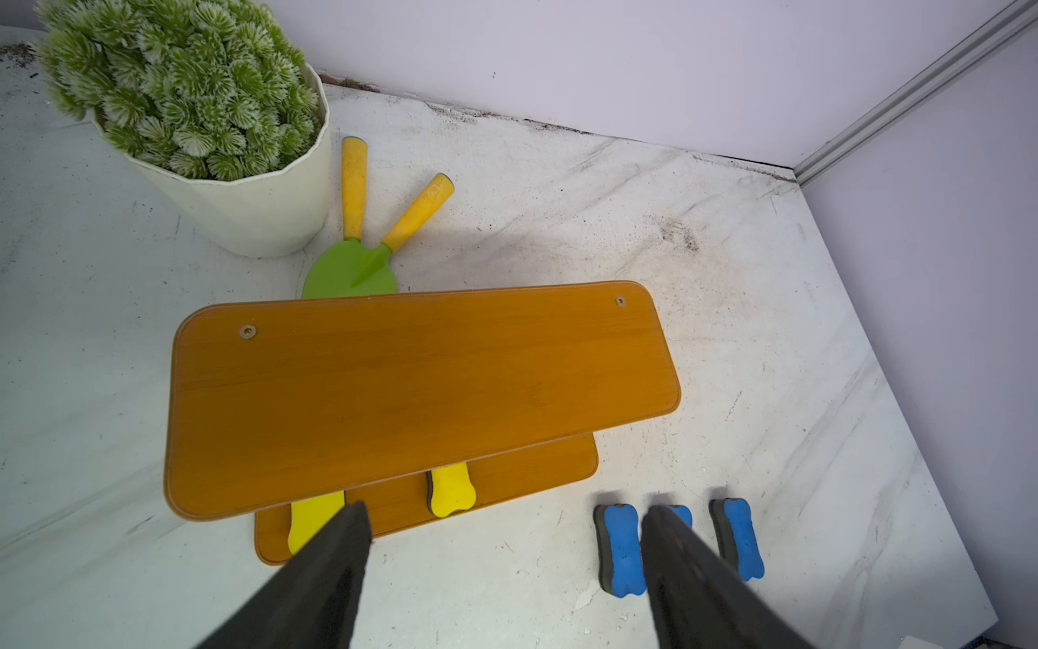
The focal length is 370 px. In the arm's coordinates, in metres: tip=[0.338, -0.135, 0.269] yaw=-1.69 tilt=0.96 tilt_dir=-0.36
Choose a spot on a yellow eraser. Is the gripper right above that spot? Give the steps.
Yellow eraser: pixel (452, 492)
Spot straight below the gripper: (416, 514)
Offset right in the image ≈ 0.025 m
Offset up in the image ≈ 0.015 m
Image right, in the arm's axes = (cos(yaw), sin(yaw)) = (cos(-1.69), sin(-1.69)) = (-0.119, -0.993)
Image up, in the arm's axes = (-sin(yaw), cos(yaw)) = (0.993, -0.119)
Move = offset right * image right + offset up * image up = 0.025 * (-0.119, -0.993) + 0.015 * (0.993, -0.119) = (0.012, -0.027) m
New position = tip + move = (0.338, -0.135) + (0.012, -0.027) = (0.350, -0.162) m
Distance to move = sqrt(0.012^2 + (-0.027)^2) = 0.030 m
Lined up (within 0.02 m)? 0.030 >= 0.02, so no
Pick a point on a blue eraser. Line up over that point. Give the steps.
Blue eraser: pixel (621, 575)
Spot straight below the gripper: (416, 514)
Offset right in the image ≈ 0.186 m
Offset up in the image ≈ -0.049 m
Image right, in the arm's axes = (cos(yaw), sin(yaw)) = (cos(-1.69), sin(-1.69)) = (-0.119, -0.993)
Image up, in the arm's axes = (-sin(yaw), cos(yaw)) = (0.993, -0.119)
Move = offset right * image right + offset up * image up = 0.186 * (-0.119, -0.993) + (-0.049) * (0.993, -0.119) = (-0.071, -0.179) m
New position = tip + move = (0.338, -0.135) + (-0.071, -0.179) = (0.267, -0.314) m
Distance to move = sqrt((-0.071)^2 + (-0.179)^2) = 0.193 m
Already lined up (within 0.02 m)? 0.193 >= 0.02, so no
